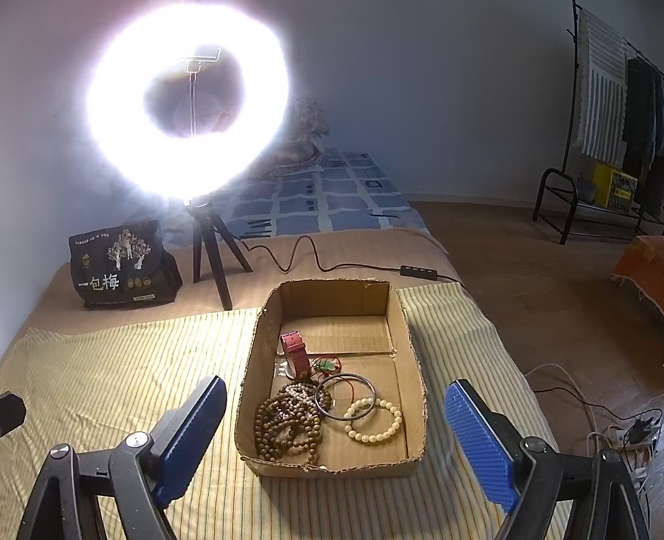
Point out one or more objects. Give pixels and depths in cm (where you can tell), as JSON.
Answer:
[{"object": "black printed bag", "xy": [123, 264], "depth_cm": 46.7}, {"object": "cream bead bracelet", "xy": [374, 419]}, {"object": "red watch", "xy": [295, 354], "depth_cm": 32.9}, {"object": "dark metal bangle", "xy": [344, 395]}, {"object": "green charm", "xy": [328, 365], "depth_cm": 37.0}, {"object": "tripod", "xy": [191, 107], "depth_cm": 35.9}]

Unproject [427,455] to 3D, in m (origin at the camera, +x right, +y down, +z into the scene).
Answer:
(0.101, 0.193, 0.267)

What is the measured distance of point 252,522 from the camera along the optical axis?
209 mm

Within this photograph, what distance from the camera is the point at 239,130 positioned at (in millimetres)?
391

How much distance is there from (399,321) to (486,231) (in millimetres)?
1367

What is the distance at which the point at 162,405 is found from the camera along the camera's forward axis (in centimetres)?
31.9

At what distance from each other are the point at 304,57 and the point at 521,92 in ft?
4.38

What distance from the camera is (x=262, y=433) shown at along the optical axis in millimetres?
280

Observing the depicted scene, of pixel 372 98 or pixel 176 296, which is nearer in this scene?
pixel 176 296

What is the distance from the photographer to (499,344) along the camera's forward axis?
40.6 cm

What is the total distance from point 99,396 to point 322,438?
330 millimetres

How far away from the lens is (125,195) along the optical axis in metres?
0.95

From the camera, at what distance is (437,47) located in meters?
1.31

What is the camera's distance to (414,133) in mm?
1605

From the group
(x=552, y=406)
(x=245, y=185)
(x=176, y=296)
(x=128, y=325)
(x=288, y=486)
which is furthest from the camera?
(x=245, y=185)

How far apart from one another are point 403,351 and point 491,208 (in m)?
1.79

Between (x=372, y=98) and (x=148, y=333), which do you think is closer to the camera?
(x=148, y=333)

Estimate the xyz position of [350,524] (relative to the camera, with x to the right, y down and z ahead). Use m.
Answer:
(0.017, 0.235, 0.210)
